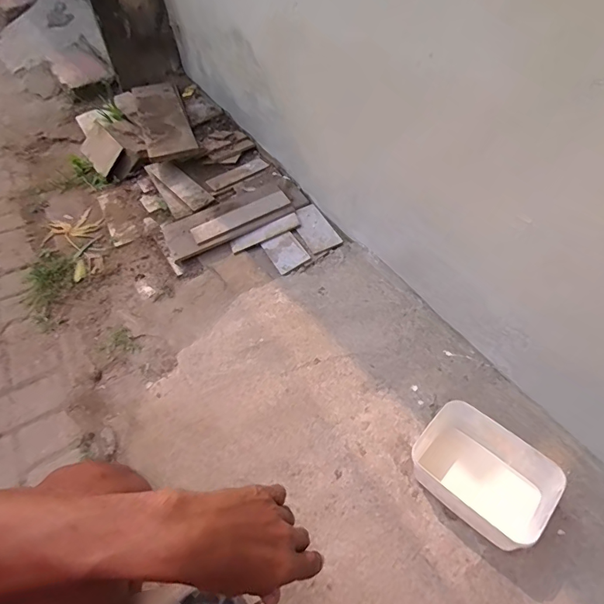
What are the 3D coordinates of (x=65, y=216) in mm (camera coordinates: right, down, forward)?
(-783, -285, 1453)

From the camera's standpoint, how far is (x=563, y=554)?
591 mm

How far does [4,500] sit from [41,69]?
2719 mm

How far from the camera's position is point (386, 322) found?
91.4 centimetres

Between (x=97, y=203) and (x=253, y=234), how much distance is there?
64.6 cm

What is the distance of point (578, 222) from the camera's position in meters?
0.570

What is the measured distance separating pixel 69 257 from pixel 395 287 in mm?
964

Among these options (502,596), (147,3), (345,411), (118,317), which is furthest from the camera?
(147,3)

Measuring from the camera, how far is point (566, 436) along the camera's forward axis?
27.52 inches

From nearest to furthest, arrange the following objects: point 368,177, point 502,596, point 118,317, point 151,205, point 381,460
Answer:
point 502,596 → point 381,460 → point 368,177 → point 118,317 → point 151,205

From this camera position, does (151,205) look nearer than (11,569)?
No

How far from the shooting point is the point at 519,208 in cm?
63.5

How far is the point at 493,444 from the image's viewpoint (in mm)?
664

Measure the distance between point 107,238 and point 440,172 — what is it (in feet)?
3.403

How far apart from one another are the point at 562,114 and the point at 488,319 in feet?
1.175

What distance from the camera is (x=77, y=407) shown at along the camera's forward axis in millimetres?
922

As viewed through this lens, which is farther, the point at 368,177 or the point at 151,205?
the point at 151,205

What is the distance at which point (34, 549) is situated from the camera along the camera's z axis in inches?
10.70

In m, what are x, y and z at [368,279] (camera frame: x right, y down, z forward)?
(0.163, -0.054, 1.003)

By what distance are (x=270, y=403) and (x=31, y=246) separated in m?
0.994

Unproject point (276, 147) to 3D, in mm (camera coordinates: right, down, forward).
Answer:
(-78, -484, 1323)

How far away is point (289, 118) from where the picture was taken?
3.925ft
